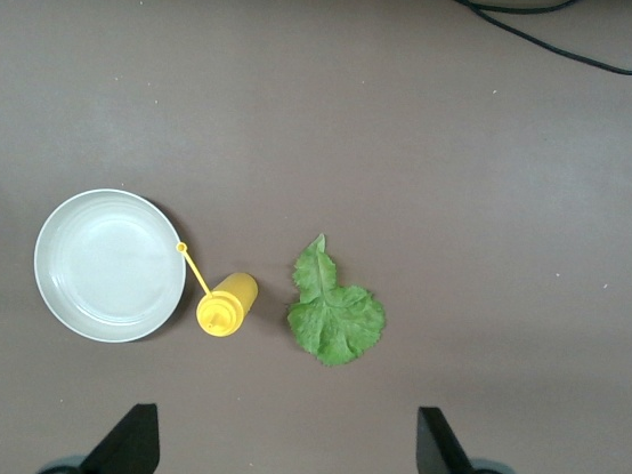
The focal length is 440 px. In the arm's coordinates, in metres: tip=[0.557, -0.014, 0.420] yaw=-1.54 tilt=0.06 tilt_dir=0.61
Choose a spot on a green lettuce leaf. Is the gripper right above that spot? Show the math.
Green lettuce leaf: pixel (337, 322)
Going straight down, the gripper lands at: (319, 282)
Gap right in the picture ≈ 0.021 m
Gap up in the picture ≈ -0.054 m
Picture right, in the arm's axes = (cos(yaw), sin(yaw)) = (cos(-1.54), sin(-1.54)) = (0.031, -1.000)
Picture up, in the arm's axes = (-sin(yaw), cos(yaw)) = (1.000, 0.031)
Move = gap right × picture right + gap up × picture up = 0.021 × (0.031, -1.000) + (-0.054) × (1.000, 0.031) = (-0.053, -0.023) m
Target = tip + move = (0.557, -0.014) + (-0.053, -0.023) = (0.504, -0.037) m
Distance to move = √((-0.053)² + (-0.023)²) = 0.058 m
Lined up (within 0.02 m)? 0.058 ≥ 0.02, so no
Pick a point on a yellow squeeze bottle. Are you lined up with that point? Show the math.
Yellow squeeze bottle: pixel (223, 308)
Going straight down, the gripper lands at: (319, 282)
Gap right in the picture ≈ -0.090 m
Gap up in the picture ≈ -0.008 m
Picture right, in the arm's axes = (cos(yaw), sin(yaw)) = (cos(-1.54), sin(-1.54)) = (0.031, -1.000)
Picture up, in the arm's axes = (-sin(yaw), cos(yaw)) = (1.000, 0.031)
Move = gap right × picture right + gap up × picture up = -0.090 × (0.031, -1.000) + (-0.008) × (1.000, 0.031) = (-0.011, 0.090) m
Target = tip + move = (0.557, -0.014) + (-0.011, 0.090) = (0.546, 0.076) m
Distance to move = √((-0.011)² + 0.090²) = 0.091 m
Lined up (within 0.02 m)? 0.091 ≥ 0.02, so no
